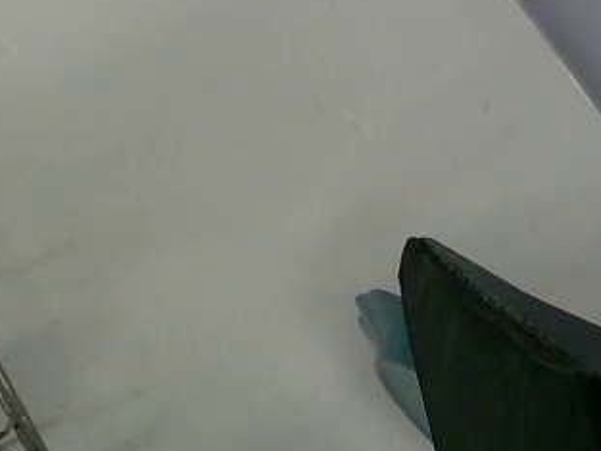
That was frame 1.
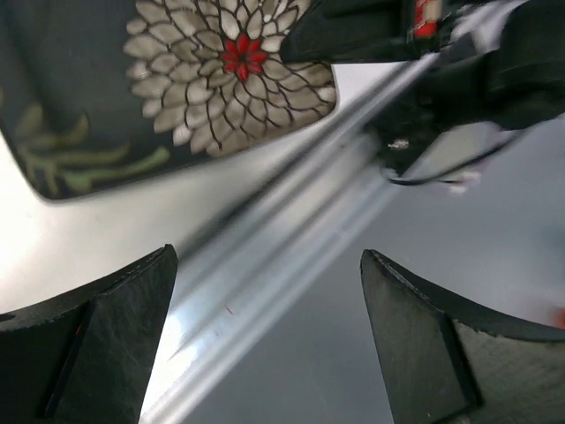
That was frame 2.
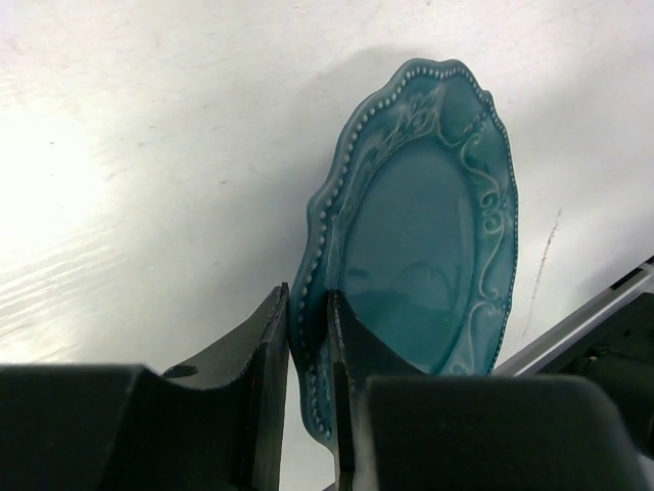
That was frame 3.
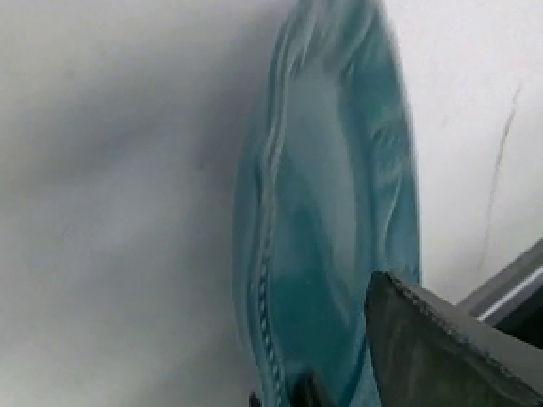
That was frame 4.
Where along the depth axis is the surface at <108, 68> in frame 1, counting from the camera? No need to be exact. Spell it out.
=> twenty-four inches
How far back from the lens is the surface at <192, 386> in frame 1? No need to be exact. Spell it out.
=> twenty-two inches
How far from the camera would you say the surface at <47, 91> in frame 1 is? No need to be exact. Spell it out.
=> twenty-three inches
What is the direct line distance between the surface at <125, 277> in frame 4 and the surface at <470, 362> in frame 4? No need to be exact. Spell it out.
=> nine inches
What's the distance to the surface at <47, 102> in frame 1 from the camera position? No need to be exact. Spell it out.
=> twenty-three inches
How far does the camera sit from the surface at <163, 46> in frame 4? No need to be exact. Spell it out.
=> twelve inches
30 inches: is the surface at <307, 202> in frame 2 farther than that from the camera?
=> no
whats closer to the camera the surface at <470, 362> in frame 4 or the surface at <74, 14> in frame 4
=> the surface at <470, 362> in frame 4
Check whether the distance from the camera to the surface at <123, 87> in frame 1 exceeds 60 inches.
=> no
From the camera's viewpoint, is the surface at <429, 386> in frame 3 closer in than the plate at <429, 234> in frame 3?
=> yes
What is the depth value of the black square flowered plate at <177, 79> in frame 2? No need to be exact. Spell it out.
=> eight inches
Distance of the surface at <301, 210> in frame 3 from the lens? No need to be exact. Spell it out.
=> nine inches
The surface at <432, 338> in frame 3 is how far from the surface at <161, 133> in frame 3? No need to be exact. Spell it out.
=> seven inches
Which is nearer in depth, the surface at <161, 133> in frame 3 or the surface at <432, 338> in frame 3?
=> the surface at <161, 133> in frame 3
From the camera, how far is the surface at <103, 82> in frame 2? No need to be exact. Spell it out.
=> eight inches
